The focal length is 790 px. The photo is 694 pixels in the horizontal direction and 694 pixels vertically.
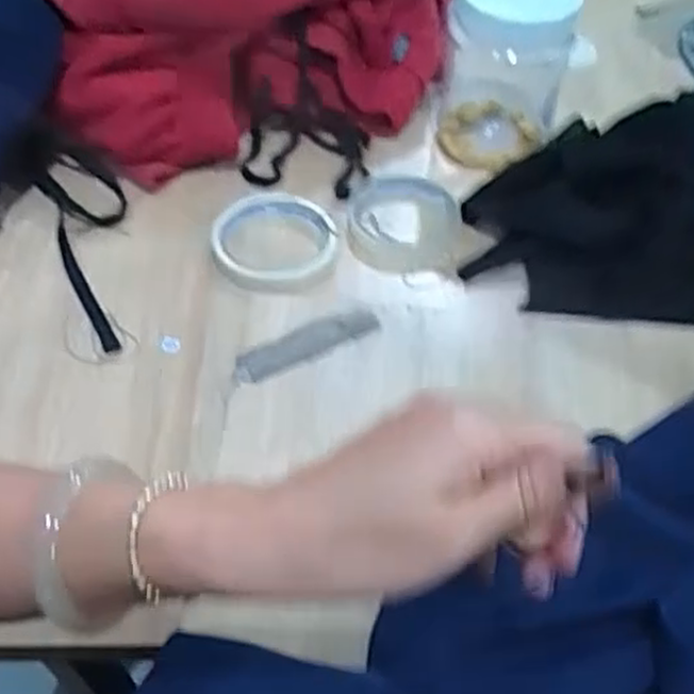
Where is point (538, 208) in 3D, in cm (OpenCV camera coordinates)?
(14.6, -9.8, 64.2)

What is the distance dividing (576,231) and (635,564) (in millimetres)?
324

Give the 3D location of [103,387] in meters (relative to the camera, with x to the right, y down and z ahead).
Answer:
(-0.169, 0.033, 0.555)

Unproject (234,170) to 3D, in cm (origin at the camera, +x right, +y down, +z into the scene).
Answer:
(-9.2, -13.4, 68.9)

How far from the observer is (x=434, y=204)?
0.672 m

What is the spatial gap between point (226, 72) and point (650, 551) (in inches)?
19.72

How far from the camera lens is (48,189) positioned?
0.669m

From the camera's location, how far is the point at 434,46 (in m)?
0.741

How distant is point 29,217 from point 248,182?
0.578 ft

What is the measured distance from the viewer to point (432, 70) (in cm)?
75.2

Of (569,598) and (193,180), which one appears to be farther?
(193,180)

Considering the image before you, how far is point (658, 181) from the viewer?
64.9 cm

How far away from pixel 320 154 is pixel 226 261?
0.535 feet

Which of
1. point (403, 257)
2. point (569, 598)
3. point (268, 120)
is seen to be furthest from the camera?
point (268, 120)

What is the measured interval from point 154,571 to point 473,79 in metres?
0.610

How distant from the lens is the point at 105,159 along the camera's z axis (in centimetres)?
66.9

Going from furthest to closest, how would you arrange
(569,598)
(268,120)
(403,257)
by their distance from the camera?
(268,120) → (403,257) → (569,598)

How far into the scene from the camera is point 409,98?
75.4 cm

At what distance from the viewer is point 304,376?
0.511m

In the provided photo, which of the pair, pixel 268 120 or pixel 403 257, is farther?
pixel 268 120

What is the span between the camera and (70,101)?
648 mm

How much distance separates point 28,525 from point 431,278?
393mm
